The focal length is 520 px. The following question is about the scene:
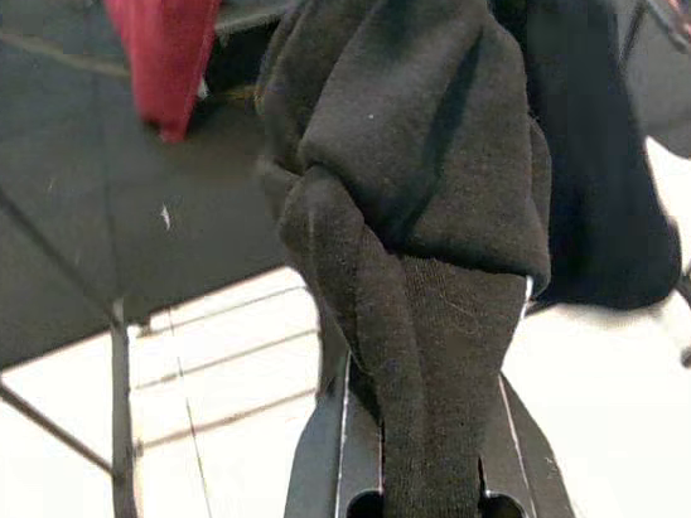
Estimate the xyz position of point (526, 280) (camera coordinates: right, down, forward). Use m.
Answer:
(0.032, 0.004, 0.091)

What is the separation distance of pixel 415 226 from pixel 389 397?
0.033 meters

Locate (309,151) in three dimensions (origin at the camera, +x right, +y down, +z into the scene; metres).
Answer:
(-0.006, -0.019, 0.094)

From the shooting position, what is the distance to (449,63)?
9.6 cm

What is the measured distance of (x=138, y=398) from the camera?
1.020m

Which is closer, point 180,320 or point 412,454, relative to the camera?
point 412,454

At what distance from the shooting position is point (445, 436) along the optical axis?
0.067 meters

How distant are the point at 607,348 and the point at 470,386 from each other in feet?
3.358

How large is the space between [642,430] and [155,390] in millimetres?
900

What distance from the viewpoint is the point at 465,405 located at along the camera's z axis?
70 mm

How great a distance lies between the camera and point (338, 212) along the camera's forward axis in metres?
0.084

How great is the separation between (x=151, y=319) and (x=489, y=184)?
3.770ft

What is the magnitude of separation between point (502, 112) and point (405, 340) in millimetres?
50

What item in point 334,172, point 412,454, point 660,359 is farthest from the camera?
point 660,359

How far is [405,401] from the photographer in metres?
0.068

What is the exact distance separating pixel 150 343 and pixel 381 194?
1114mm

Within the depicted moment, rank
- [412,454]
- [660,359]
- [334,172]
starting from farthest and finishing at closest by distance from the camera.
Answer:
[660,359] → [334,172] → [412,454]

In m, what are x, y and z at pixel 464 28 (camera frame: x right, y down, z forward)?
(0.023, -0.044, 0.098)

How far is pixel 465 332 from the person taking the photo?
0.079 m

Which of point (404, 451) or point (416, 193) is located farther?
point (416, 193)

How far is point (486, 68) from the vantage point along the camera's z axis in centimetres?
9.8

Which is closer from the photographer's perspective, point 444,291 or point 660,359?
point 444,291

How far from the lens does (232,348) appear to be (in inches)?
42.30
